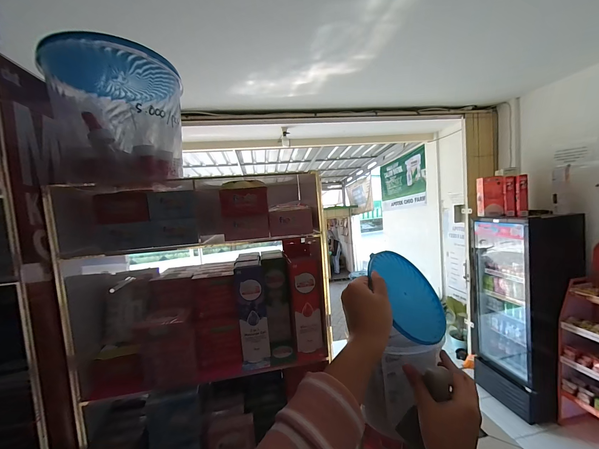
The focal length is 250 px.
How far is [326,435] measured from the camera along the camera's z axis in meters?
0.250

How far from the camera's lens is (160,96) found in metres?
0.333

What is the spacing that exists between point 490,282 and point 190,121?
2989 millimetres

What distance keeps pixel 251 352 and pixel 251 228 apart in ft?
0.621

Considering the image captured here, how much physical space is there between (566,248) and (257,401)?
8.794 feet

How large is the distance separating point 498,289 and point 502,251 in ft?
1.190

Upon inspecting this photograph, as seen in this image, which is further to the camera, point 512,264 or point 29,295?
point 512,264

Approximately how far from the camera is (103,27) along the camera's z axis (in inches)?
33.55

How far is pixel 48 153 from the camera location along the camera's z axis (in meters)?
0.329

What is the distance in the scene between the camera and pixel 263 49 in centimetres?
157.0

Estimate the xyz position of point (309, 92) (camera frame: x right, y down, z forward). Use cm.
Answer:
(9.0, -113.1, 217.1)

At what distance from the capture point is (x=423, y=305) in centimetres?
42.4

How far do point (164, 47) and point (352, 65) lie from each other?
127.1 centimetres

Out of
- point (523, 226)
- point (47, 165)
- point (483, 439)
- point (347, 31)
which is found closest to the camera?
point (47, 165)

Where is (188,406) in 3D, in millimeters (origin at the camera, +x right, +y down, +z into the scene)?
(-153, 251, 349)

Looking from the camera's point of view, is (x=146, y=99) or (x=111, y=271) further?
(x=111, y=271)

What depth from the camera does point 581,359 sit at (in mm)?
1793

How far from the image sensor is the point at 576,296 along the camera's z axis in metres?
1.848

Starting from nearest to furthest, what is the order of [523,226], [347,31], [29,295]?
1. [29,295]
2. [347,31]
3. [523,226]

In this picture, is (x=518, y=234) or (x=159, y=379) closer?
(x=159, y=379)

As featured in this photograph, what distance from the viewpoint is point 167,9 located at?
42.83 inches

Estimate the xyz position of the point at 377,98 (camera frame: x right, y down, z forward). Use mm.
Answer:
(749, -1216, 2437)

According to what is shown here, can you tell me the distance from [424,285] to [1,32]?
731 mm
